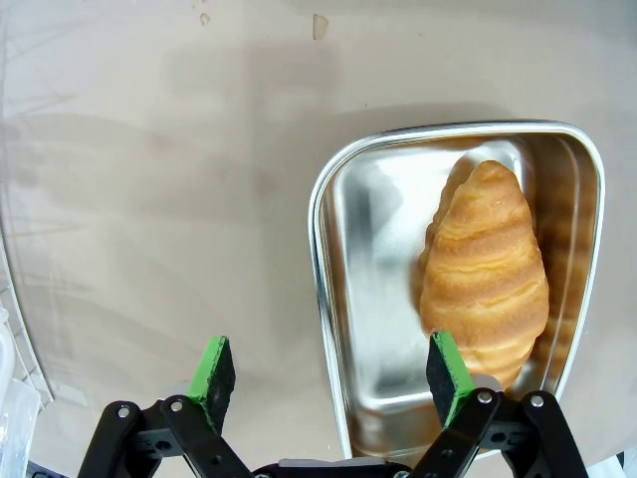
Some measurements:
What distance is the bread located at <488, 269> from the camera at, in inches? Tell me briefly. It's about 5.8 inches away.
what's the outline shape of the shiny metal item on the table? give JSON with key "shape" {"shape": "rounded rectangle"}
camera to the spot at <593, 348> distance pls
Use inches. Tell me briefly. The spot at <593, 348> sits about 8.4 inches away.
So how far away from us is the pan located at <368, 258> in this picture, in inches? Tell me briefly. That's 7.3 inches.
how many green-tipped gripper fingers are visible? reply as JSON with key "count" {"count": 2}
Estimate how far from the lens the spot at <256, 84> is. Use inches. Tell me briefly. That's 6.1 inches.
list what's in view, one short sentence A croissant in a metal tray on a light surface, a black gripper with green tips, and some white and clear items at the left edge.
